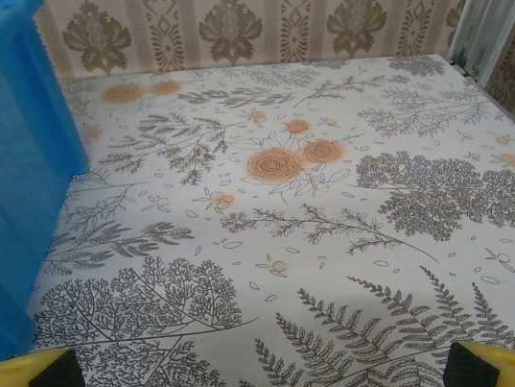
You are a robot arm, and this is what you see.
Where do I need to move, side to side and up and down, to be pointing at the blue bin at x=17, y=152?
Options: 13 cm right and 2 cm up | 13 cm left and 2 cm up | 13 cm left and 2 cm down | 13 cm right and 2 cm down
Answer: 13 cm left and 2 cm up
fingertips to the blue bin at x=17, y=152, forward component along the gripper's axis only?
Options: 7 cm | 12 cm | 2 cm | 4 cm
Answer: 12 cm
